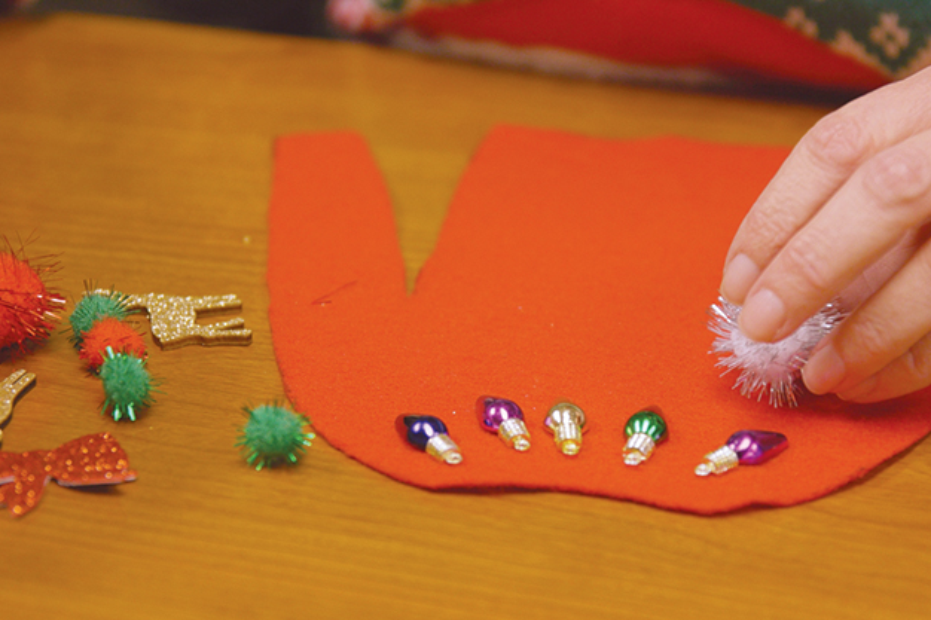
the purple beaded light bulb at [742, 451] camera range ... 33.9 centimeters
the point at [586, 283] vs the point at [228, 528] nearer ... The point at [228, 528]
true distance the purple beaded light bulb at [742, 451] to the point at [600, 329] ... 6.5 centimeters
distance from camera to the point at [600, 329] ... 38.5 centimeters
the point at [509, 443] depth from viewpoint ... 34.0 centimeters
